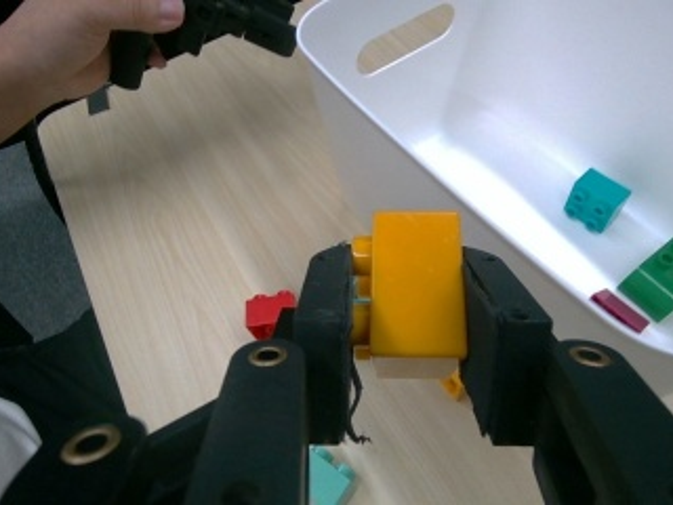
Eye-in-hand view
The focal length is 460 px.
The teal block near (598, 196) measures 3.2 centimetres across.
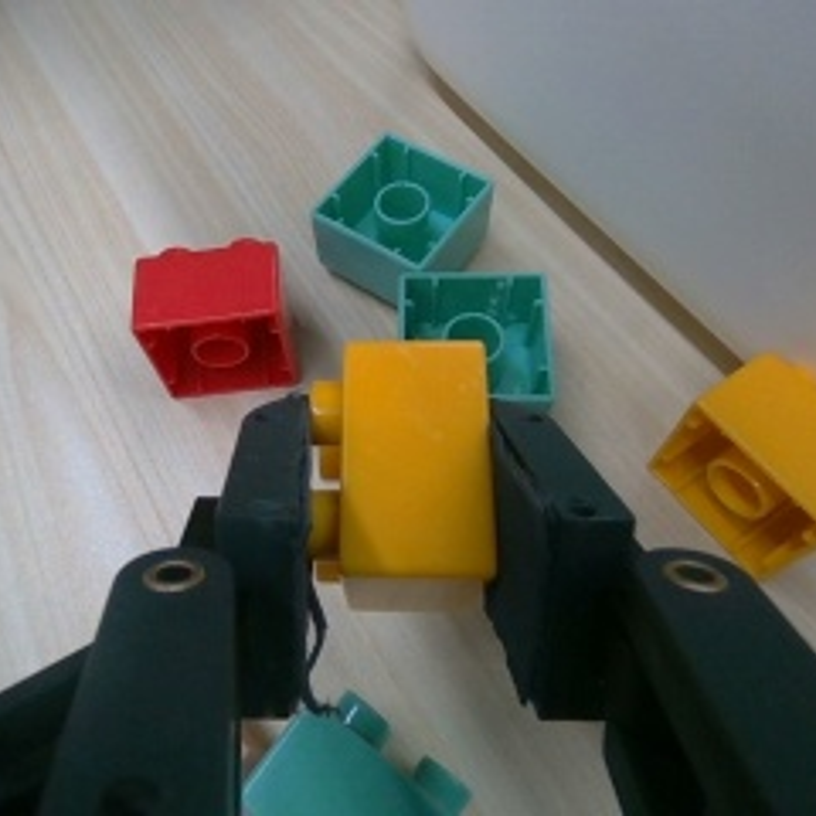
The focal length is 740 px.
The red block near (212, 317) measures 3.1 centimetres across.
